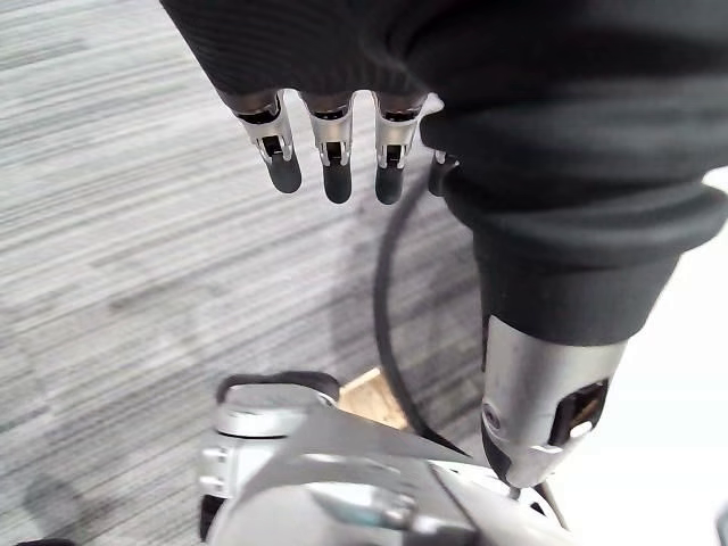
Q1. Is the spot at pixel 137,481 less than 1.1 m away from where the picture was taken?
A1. yes

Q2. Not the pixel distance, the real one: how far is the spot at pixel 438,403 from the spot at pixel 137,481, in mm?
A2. 497 mm

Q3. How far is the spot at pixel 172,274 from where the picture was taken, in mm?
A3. 561 mm

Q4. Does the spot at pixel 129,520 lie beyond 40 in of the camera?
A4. no

